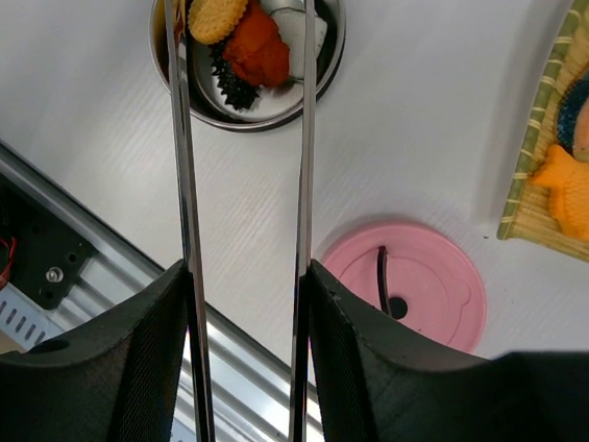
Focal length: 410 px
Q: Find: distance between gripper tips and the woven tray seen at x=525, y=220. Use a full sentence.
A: The woven tray sits 8.3 in from the gripper's fingertips.
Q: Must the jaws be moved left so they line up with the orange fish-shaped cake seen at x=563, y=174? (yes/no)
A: No.
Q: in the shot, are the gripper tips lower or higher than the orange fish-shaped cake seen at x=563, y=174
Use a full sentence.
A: The gripper tips are lower in the shot.
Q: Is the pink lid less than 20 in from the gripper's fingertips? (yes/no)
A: Yes.
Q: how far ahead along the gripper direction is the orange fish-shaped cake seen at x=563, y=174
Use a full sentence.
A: Counting only the direction the gripper points, the orange fish-shaped cake seen at x=563, y=174 is ahead of the jaw tips by 3.7 in.
